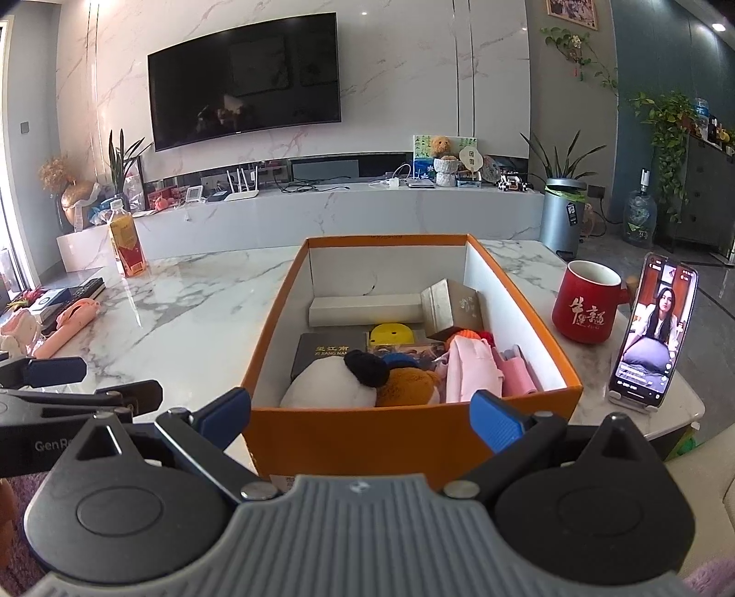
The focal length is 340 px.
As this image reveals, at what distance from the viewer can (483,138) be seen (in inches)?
66.96

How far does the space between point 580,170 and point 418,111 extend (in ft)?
3.721

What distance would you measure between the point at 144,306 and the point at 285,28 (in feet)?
5.286

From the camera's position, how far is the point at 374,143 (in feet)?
5.524

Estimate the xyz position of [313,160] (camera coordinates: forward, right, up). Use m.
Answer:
(1.708, -0.314, 0.850)

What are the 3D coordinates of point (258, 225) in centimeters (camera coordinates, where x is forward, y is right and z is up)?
(160.3, -56.3, 45.5)

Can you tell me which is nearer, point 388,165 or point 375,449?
point 375,449

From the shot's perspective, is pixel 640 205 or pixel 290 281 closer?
pixel 290 281

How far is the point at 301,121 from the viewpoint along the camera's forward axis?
1529 mm

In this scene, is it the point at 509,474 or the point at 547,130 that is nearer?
the point at 509,474

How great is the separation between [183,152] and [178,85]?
405 mm

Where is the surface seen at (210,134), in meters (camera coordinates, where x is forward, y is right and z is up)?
(1.489, -0.855, 0.965)

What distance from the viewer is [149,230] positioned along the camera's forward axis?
1519mm

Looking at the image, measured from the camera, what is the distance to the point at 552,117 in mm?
1633

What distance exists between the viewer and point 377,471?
212 mm

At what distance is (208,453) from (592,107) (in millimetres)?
2531

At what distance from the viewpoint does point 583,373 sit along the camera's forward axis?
0.353 m

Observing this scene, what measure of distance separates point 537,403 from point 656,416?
249 mm

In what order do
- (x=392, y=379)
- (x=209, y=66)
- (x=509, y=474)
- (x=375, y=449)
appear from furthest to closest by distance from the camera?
(x=209, y=66)
(x=392, y=379)
(x=375, y=449)
(x=509, y=474)

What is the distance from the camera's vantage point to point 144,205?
1.683 meters

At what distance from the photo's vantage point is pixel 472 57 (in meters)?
1.455

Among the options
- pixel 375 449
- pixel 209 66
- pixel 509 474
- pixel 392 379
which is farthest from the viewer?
pixel 209 66

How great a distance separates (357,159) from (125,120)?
1.552m
